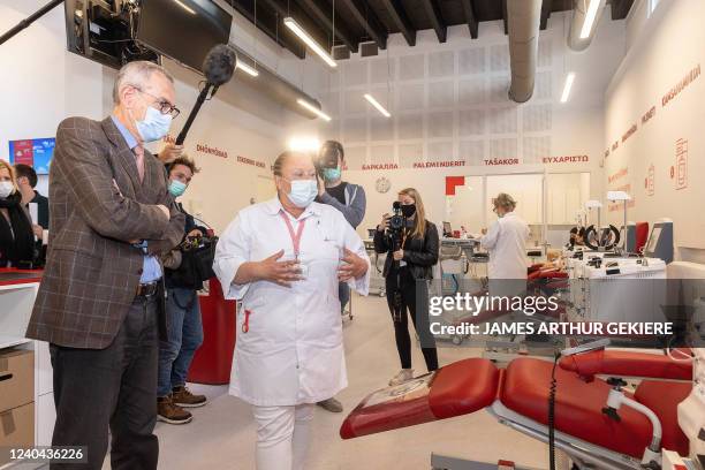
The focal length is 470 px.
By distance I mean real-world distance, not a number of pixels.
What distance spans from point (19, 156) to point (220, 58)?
11.4 ft

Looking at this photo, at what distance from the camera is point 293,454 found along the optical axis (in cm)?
201

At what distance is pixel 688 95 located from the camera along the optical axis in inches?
175

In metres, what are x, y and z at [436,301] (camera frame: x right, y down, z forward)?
(0.66, 0.52, 3.70)

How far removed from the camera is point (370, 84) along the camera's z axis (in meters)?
11.0

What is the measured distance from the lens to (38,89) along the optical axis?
14.5 feet

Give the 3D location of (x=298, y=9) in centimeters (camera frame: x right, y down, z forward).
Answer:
(-108, -453, 948)

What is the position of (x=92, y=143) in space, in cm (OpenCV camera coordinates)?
(-80, -28, 144)

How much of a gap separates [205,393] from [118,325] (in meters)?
2.32

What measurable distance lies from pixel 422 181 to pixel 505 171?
1.81 m

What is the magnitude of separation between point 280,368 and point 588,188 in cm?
971

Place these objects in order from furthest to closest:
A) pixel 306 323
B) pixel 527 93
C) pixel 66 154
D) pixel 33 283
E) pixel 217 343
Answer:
pixel 527 93, pixel 217 343, pixel 33 283, pixel 306 323, pixel 66 154

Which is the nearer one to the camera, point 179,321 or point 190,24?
point 179,321

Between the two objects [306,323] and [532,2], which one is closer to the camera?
[306,323]

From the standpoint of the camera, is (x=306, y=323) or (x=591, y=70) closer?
(x=306, y=323)

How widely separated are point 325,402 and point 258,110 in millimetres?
8193

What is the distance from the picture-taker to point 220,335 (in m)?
3.63

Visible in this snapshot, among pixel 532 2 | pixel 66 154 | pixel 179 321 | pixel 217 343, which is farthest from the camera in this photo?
pixel 532 2

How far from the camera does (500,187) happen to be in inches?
440

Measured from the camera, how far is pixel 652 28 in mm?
5781

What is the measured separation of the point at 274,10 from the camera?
9.64 meters

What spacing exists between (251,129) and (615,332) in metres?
8.50

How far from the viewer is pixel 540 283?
508cm
